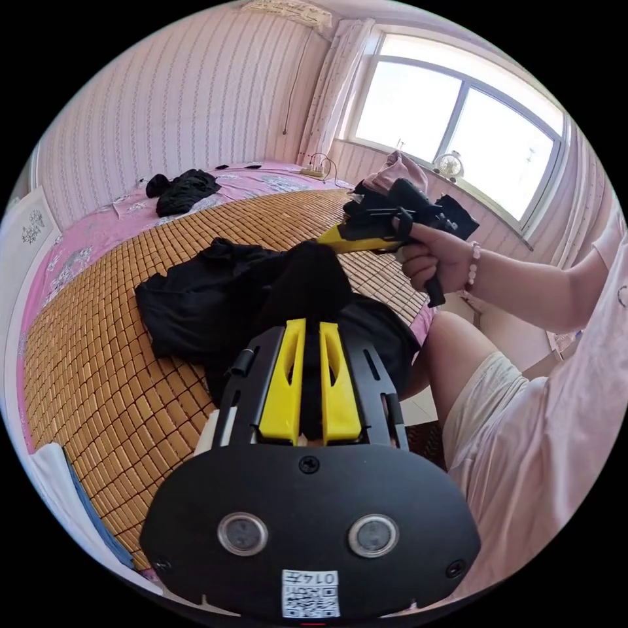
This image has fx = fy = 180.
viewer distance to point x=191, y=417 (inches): 8
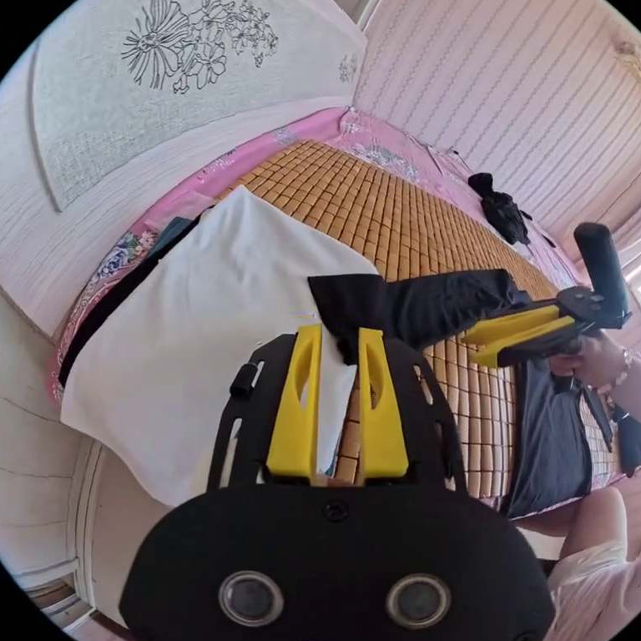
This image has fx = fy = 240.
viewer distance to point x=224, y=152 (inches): 18
